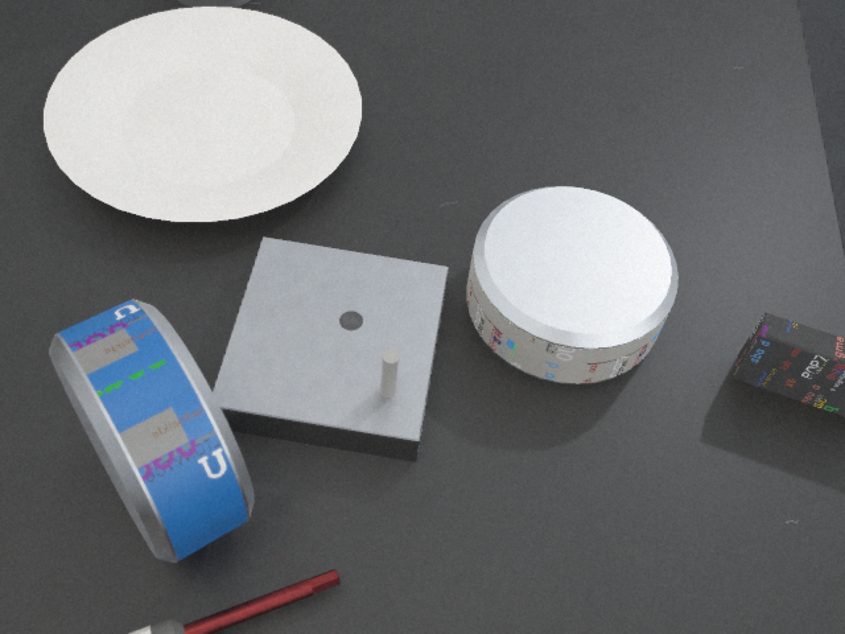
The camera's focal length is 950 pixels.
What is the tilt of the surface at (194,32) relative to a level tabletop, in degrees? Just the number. 17
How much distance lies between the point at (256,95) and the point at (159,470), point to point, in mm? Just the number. 249
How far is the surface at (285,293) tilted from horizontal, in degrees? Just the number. 0
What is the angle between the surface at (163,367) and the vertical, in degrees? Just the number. 79
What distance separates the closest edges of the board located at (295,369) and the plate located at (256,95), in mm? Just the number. 15
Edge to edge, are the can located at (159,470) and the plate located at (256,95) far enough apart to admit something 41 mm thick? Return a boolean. true
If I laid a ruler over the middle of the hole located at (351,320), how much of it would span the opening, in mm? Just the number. 10
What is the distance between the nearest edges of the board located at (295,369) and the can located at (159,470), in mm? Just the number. 7
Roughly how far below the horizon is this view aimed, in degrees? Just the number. 54
